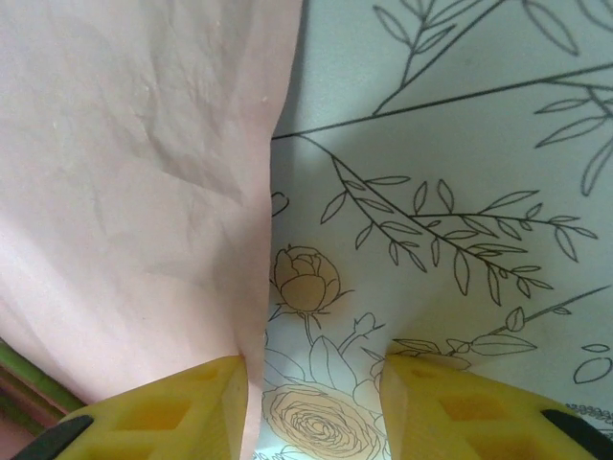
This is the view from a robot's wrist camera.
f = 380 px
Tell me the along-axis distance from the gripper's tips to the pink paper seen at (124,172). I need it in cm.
1.3 centimeters
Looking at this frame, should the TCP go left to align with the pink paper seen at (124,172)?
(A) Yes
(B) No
(A) Yes
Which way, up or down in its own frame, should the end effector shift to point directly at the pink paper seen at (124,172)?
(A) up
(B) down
(A) up
